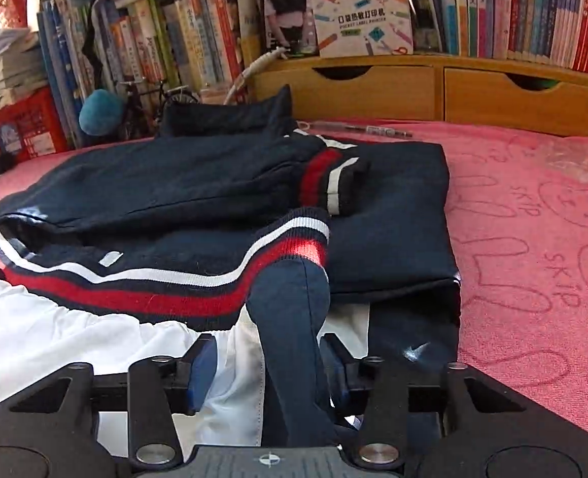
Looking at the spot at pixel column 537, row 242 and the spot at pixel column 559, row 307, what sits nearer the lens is the spot at pixel column 559, row 307.
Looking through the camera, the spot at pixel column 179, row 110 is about 18.3 in away.
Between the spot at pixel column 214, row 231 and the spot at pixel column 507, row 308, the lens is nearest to the spot at pixel column 507, row 308.
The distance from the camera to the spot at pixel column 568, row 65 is 14.3 in.
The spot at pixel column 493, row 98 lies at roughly 15.3 in from the camera.
